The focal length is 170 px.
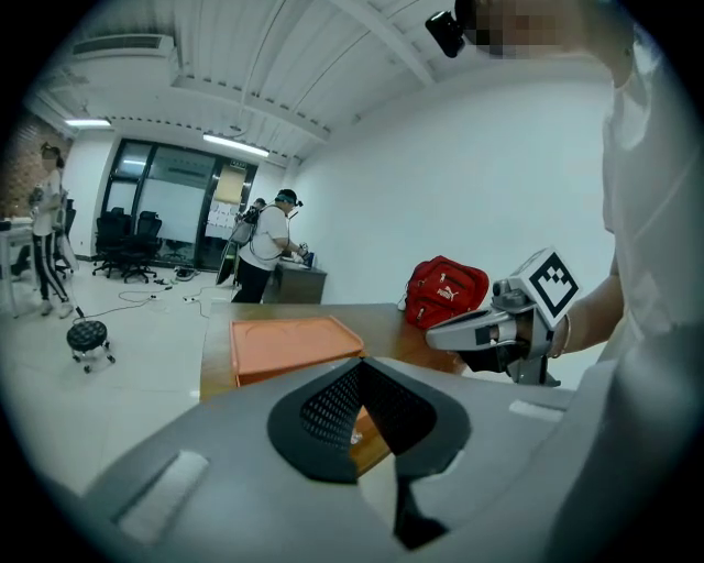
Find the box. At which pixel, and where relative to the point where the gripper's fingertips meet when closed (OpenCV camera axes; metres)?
(292, 343), offset (-0.120, 0.062, 0.168)

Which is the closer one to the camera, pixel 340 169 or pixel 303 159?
pixel 340 169

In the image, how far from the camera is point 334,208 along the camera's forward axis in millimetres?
1752

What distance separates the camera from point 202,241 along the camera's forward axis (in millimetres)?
2693

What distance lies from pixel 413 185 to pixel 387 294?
805 mm

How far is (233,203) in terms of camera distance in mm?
2889

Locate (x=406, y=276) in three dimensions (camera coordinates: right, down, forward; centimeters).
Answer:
(34.2, -2.1, 105.6)

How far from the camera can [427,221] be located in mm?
968

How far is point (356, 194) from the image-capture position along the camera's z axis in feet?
4.908

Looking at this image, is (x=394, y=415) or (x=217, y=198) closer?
(x=394, y=415)

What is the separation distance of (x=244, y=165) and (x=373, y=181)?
10.870ft

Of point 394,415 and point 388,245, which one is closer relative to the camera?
point 394,415

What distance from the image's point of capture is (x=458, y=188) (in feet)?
2.691

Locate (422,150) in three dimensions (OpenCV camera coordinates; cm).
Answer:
(50.9, -96.4, 99.3)

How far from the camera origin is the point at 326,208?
1892 millimetres

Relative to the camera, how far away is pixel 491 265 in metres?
0.692

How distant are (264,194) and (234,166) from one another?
926mm

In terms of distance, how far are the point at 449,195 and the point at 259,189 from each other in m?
3.687
